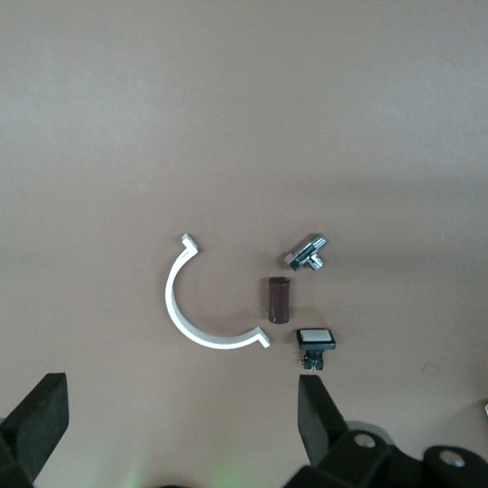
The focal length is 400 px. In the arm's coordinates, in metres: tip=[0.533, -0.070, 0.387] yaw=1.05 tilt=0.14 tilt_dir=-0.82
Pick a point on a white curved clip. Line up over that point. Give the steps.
White curved clip: pixel (211, 341)
Going straight down, the gripper lands at: (212, 229)
Offset right in the picture: about -0.002 m
Offset up in the picture: about -0.163 m
Picture right, in the arm's axes = (cos(yaw), sin(yaw)) = (cos(1.05), sin(1.05)) = (0.498, 0.867)
Picture up, in the arm's axes = (-sin(yaw), cos(yaw)) = (-0.867, 0.498)
Move = offset right * picture right + offset up * picture up = -0.002 * (0.498, 0.867) + (-0.163) * (-0.867, 0.498) = (0.140, -0.083) m
Target = tip + move = (0.533, -0.070) + (0.140, -0.083) = (0.673, -0.153) m
Distance to move = sqrt(0.140^2 + (-0.083)^2) = 0.163 m
Lined up already (within 0.02 m)? 0.163 >= 0.02, so no
